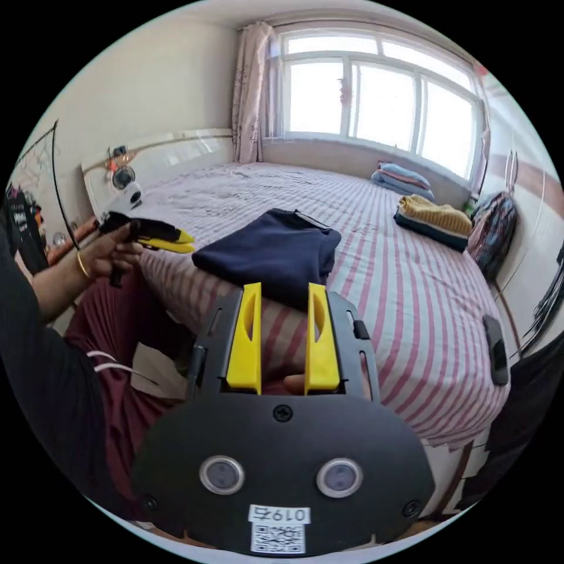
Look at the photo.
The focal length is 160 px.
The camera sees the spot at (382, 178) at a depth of 122.7 centimeters.
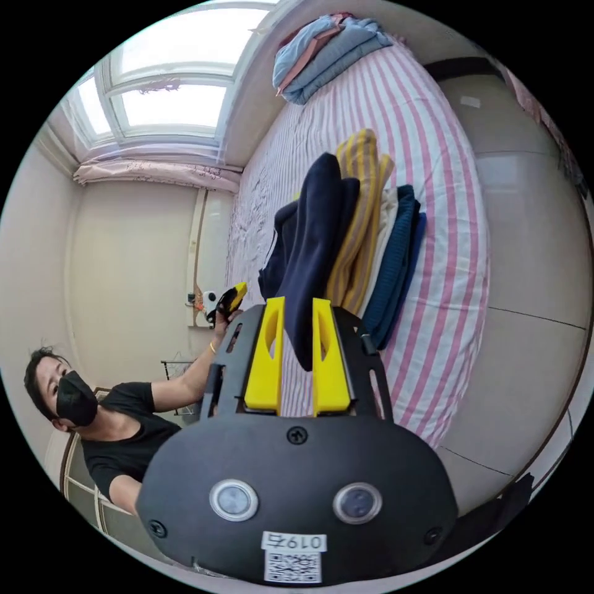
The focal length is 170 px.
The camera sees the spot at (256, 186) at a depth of 126.9 centimeters.
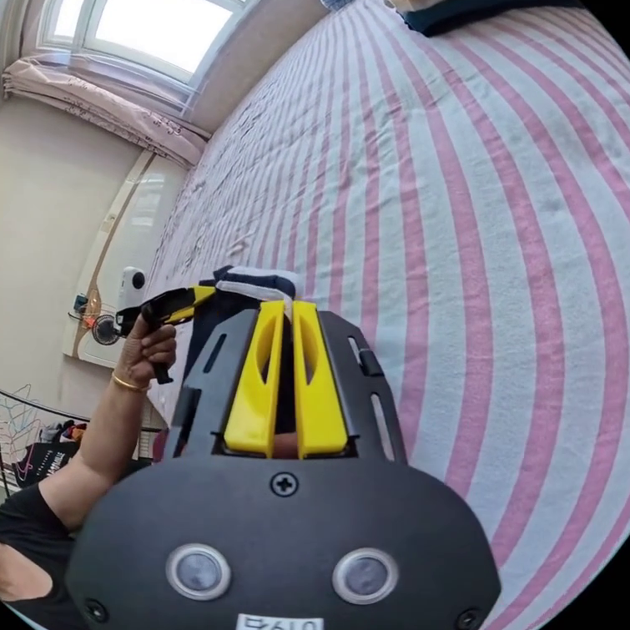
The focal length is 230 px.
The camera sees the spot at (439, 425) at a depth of 11.3 centimeters.
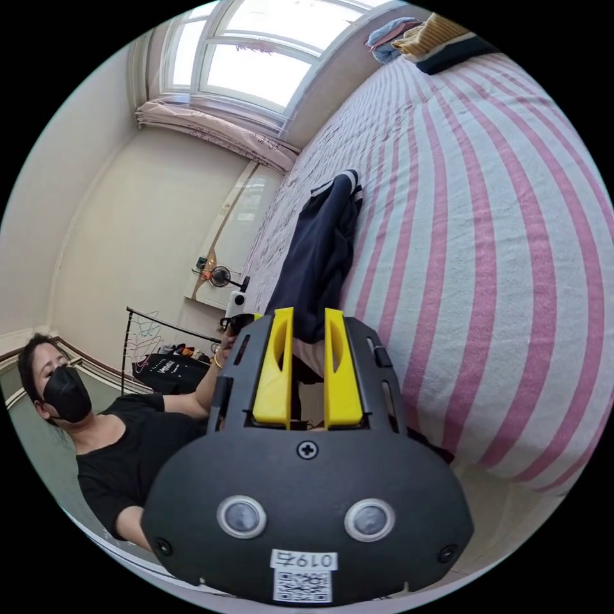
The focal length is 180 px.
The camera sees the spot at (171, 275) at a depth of 173.2 centimeters.
